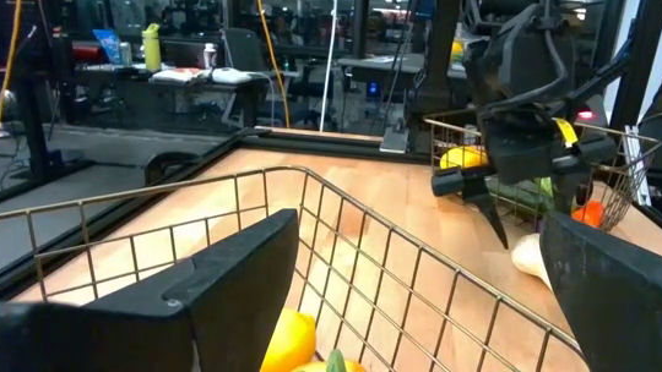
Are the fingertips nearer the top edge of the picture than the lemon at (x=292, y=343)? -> Yes.
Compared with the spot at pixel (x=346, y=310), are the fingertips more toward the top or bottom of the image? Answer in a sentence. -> The fingertips are closer to the top edge than the spot at pixel (x=346, y=310).
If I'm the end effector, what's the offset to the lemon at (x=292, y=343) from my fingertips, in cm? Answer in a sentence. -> Expressed in the hand's own frame, the displacement to the lemon at (x=292, y=343) is 7.6 cm to the left, 16.0 cm down and 11.6 cm forward.
